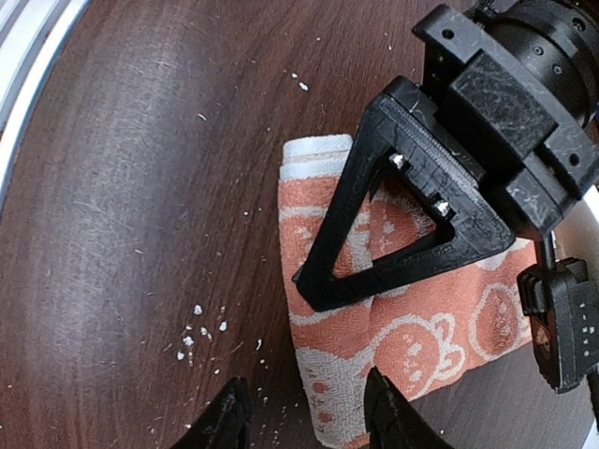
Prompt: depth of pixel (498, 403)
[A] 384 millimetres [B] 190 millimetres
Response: B

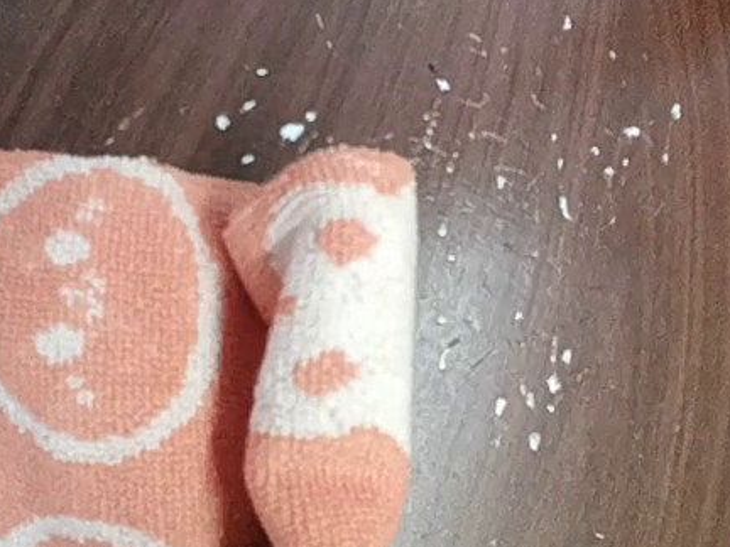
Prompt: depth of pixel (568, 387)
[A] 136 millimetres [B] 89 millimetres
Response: A

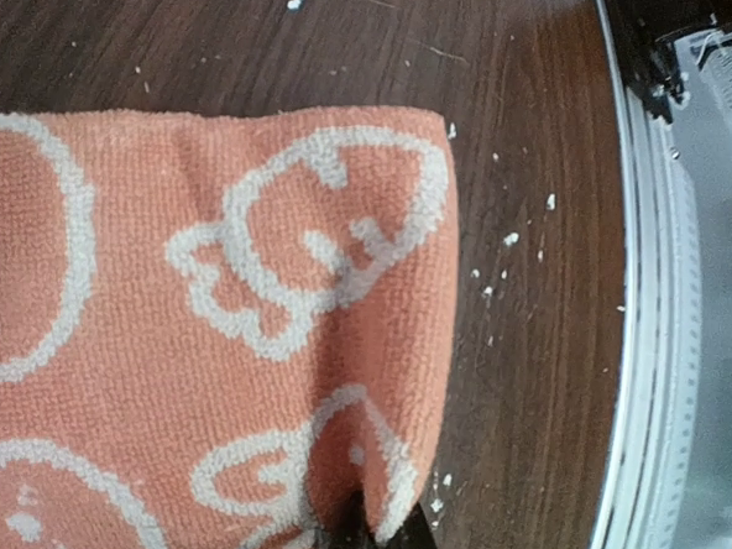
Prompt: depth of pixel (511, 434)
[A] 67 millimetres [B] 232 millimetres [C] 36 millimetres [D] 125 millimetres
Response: D

